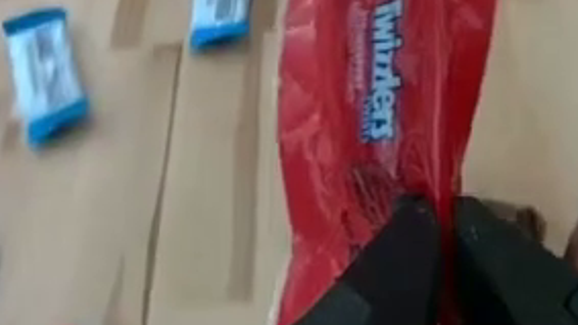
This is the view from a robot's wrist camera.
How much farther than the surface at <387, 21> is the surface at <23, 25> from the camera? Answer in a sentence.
The front-to-back separation from the surface at <387, 21> back to the surface at <23, 25> is 27.9cm.

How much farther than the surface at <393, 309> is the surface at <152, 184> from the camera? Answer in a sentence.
The front-to-back separation from the surface at <393, 309> back to the surface at <152, 184> is 25.4cm.

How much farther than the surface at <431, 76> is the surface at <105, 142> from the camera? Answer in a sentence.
The front-to-back separation from the surface at <431, 76> back to the surface at <105, 142> is 23.9cm.

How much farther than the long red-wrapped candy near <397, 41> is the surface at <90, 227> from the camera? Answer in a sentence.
The front-to-back separation from the long red-wrapped candy near <397, 41> back to the surface at <90, 227> is 20.8cm.

